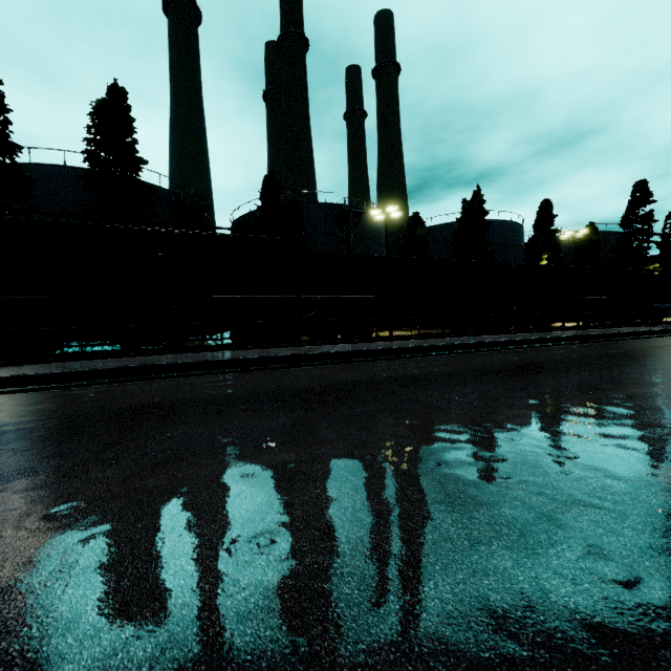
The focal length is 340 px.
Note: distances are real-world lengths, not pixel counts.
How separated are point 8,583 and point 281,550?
0.86 metres

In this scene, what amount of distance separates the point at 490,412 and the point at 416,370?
10.5 feet

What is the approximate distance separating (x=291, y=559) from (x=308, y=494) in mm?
448

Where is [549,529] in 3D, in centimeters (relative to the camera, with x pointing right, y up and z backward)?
(77, -70, -121)

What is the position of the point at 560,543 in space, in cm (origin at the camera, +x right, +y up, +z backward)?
(76, -70, -113)

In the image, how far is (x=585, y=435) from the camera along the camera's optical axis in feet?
7.19

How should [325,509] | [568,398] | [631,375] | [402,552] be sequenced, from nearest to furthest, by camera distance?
[402,552] < [325,509] < [568,398] < [631,375]

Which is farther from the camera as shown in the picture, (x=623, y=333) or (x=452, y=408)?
(x=623, y=333)

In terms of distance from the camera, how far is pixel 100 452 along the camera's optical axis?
7.57 ft

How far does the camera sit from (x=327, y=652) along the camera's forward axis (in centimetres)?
78

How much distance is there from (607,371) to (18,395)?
9.13 meters

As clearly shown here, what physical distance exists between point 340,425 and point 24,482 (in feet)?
6.42

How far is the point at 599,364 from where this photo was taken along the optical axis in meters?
5.80

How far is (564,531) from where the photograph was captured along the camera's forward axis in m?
1.20

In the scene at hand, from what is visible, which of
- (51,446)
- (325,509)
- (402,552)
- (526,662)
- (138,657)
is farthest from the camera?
(51,446)

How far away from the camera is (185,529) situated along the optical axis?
1.31 metres

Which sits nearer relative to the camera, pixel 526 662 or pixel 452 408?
pixel 526 662

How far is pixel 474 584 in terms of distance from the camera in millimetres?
968

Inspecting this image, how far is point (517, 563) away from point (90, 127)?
28259 mm

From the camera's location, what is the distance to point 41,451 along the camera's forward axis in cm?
241

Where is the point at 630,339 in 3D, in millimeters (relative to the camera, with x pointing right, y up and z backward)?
(11065, -138, -12578)

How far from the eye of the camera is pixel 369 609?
897mm

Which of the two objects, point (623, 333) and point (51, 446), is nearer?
point (51, 446)
